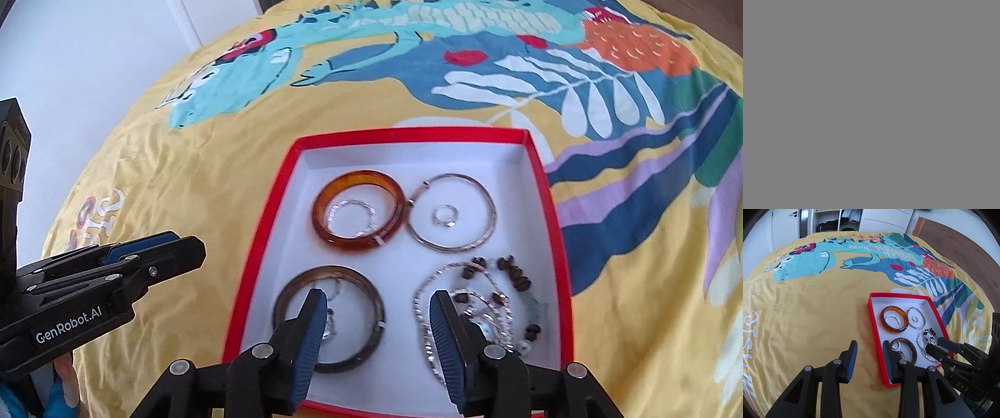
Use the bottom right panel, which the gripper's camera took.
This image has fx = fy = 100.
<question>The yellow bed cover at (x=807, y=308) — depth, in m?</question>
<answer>0.214 m</answer>
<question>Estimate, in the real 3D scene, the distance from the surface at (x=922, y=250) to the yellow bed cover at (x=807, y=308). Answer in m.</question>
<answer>0.852 m</answer>
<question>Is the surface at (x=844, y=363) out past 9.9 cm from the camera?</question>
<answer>no</answer>
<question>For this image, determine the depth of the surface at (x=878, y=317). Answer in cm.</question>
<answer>24.1 cm</answer>
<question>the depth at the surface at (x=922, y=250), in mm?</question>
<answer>575 mm</answer>
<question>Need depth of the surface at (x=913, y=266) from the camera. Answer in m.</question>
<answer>0.447 m</answer>
